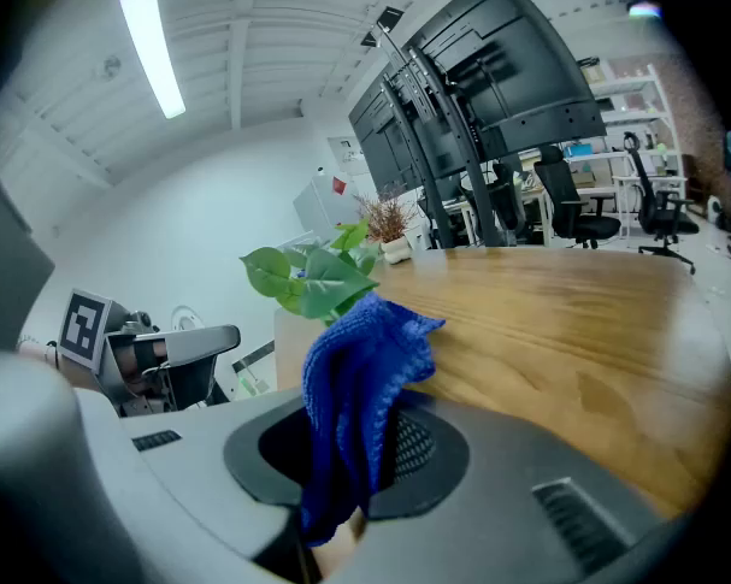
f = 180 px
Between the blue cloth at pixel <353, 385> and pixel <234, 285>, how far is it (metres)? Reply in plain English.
~2.22m
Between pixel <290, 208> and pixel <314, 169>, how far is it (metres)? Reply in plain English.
~0.62m
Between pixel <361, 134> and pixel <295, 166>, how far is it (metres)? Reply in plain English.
~1.29m
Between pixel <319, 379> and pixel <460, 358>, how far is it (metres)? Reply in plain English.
~0.18m
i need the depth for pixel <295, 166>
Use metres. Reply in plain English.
It's roughly 1.88m from the lens.
